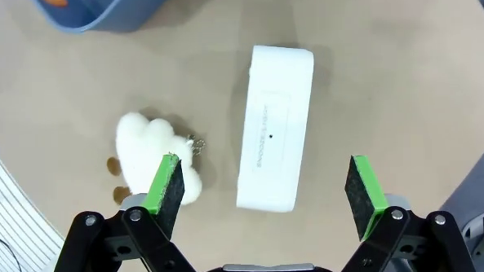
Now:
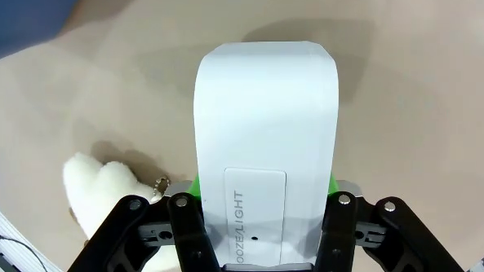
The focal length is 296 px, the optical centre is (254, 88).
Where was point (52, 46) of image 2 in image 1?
[126, 37]
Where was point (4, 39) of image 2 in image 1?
[125, 18]
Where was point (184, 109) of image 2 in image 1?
[215, 89]
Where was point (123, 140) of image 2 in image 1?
[167, 107]
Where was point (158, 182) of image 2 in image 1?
[188, 136]
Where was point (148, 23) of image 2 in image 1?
[202, 34]
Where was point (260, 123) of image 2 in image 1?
[276, 76]
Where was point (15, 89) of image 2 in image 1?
[80, 64]
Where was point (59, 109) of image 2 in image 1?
[119, 82]
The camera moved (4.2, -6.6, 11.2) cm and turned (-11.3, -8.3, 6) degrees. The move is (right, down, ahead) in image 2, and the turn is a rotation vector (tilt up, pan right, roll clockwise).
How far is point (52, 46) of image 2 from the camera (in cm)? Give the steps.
Same point in image 1: (126, 37)
Lens distortion: too large to triangulate
Depth ≈ 16.9 cm
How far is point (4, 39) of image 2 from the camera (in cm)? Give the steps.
Same point in image 1: (125, 18)
Lens distortion: too large to triangulate
Depth ≈ 10.6 cm
